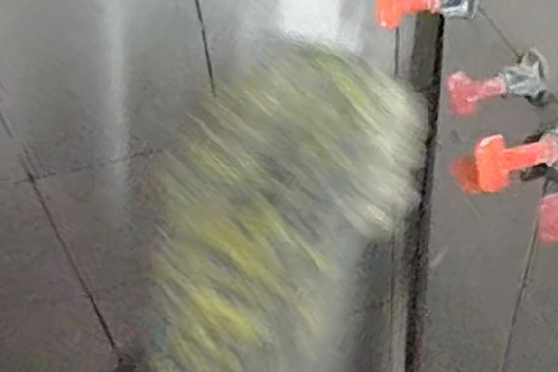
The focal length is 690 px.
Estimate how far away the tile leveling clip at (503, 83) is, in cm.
36.0
